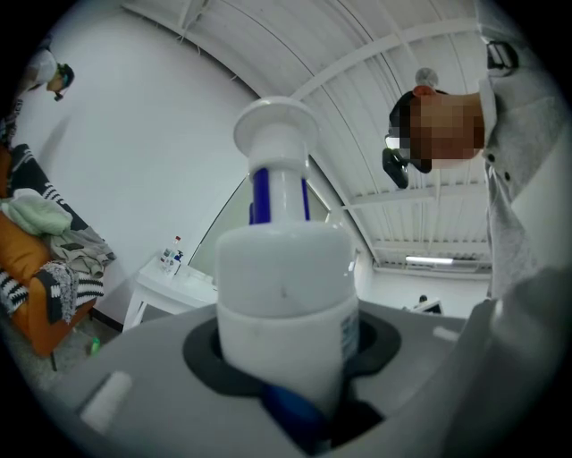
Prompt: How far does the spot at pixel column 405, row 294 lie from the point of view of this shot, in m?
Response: 2.971 metres

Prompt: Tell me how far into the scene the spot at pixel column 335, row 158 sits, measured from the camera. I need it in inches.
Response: 71.5 inches

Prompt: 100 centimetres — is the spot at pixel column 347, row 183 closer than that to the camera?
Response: No

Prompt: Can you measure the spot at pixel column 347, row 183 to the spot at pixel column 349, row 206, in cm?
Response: 40.9 centimetres

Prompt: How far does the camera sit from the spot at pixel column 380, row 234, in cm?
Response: 300.9 centimetres

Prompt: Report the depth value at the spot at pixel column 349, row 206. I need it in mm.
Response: 2316 millimetres

